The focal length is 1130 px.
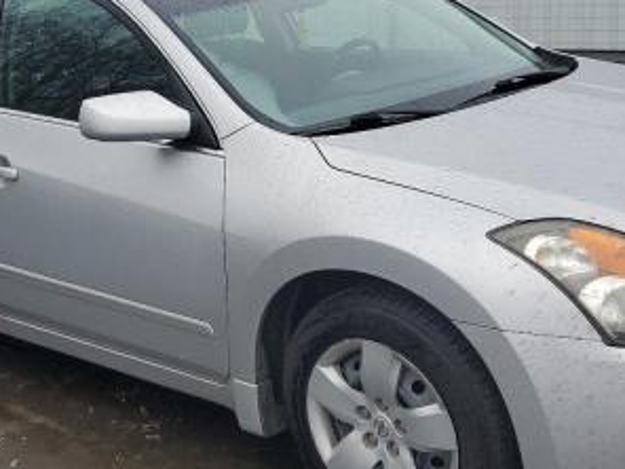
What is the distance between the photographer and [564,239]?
2617 millimetres

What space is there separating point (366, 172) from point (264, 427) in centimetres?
86

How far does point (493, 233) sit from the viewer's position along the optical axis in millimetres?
2665

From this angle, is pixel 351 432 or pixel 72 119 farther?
pixel 72 119

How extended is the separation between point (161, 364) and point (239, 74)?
0.92m

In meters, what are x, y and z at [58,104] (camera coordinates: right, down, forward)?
(-0.84, -0.43, 3.74)

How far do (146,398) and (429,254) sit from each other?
1779 mm

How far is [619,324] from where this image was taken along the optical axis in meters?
2.51

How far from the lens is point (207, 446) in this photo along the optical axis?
12.3 ft

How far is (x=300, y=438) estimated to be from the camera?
3.19 m

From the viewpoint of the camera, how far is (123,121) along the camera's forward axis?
10.3 feet

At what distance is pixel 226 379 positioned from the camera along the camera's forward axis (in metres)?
3.32

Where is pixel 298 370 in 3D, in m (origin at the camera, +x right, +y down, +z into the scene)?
(-0.04, 0.37, 3.08)

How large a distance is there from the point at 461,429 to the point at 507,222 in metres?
0.52

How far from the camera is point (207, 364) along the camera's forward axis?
3.35 metres

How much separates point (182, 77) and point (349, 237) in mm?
846

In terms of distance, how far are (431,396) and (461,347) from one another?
0.63 feet

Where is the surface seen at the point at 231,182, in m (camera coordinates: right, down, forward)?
(-0.23, -0.14, 3.15)

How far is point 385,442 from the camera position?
2965 mm

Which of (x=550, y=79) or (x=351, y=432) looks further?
(x=550, y=79)
